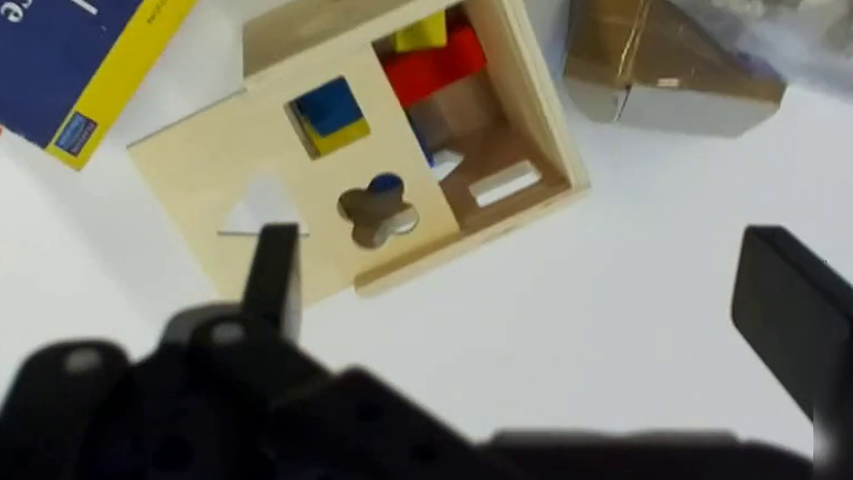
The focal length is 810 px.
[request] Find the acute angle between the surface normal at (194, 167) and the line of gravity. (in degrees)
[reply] 3
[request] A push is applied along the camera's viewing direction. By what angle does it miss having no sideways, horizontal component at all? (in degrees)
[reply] 28
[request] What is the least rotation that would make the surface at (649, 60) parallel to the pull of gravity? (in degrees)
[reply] 81
